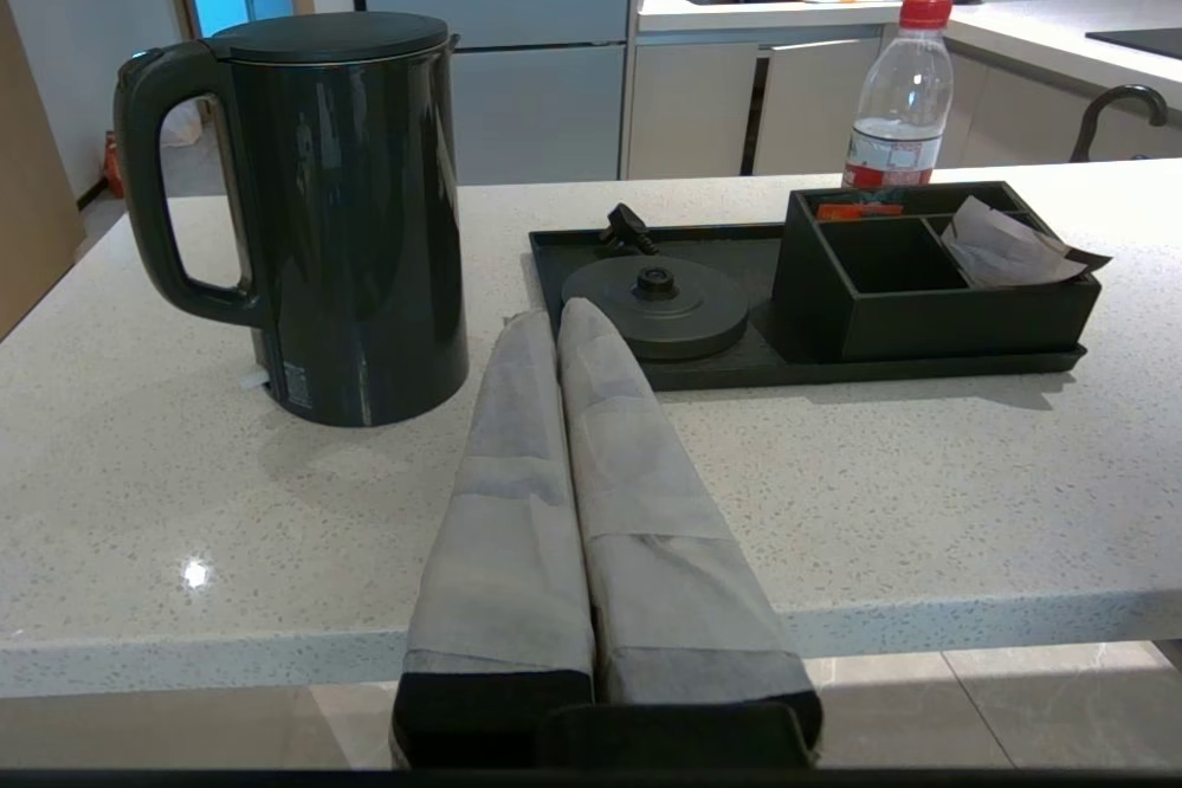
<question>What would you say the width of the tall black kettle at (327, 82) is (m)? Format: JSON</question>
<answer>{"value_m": 0.18}</answer>
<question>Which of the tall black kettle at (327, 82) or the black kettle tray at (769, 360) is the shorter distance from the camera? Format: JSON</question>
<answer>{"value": "tall black kettle"}</answer>
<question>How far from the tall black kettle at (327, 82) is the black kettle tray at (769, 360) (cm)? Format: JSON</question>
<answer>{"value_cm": 35}</answer>
